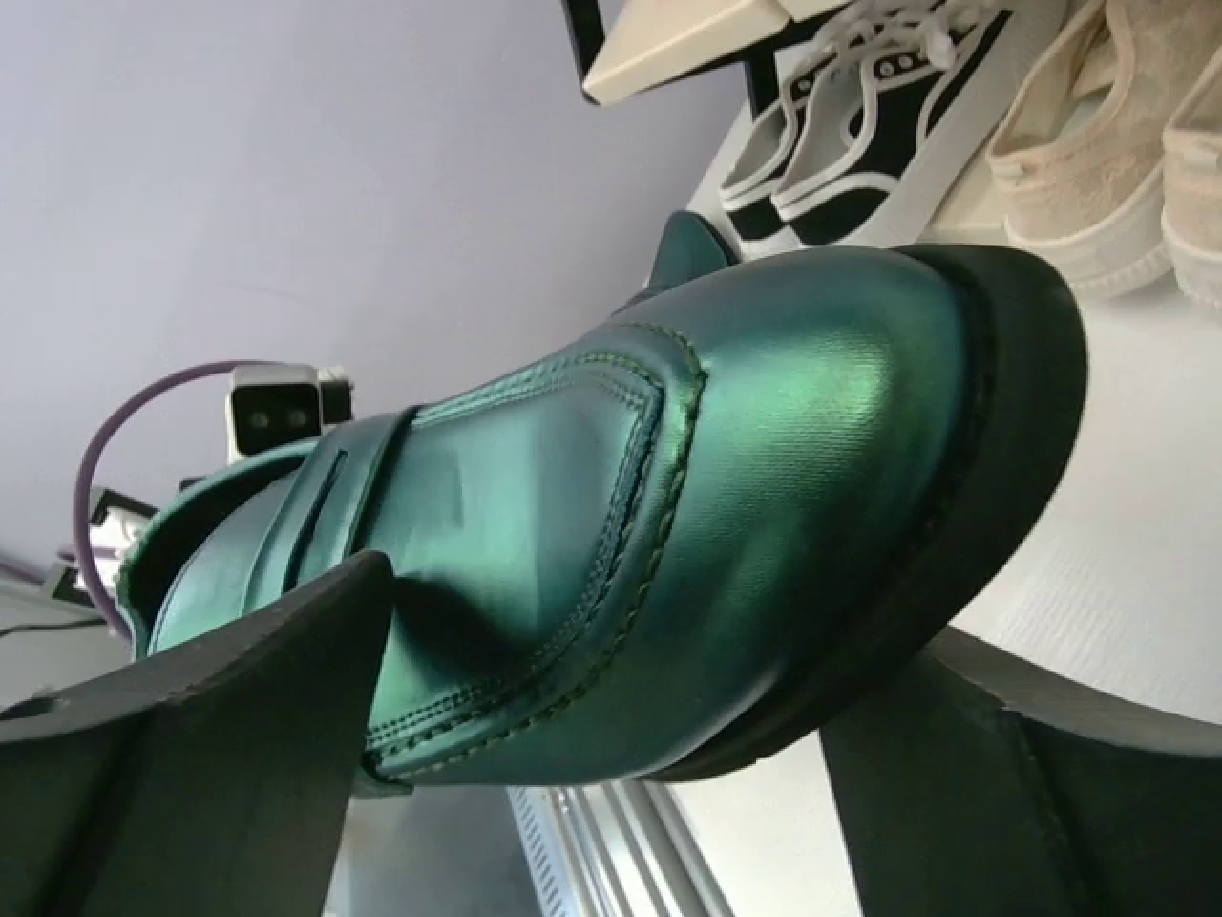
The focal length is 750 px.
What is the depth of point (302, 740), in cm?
10.4
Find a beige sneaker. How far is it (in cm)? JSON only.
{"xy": [1194, 205], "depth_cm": 28.0}
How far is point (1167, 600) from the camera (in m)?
0.32
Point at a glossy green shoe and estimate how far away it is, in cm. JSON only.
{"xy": [680, 533], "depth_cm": 9.4}
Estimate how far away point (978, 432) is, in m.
0.08
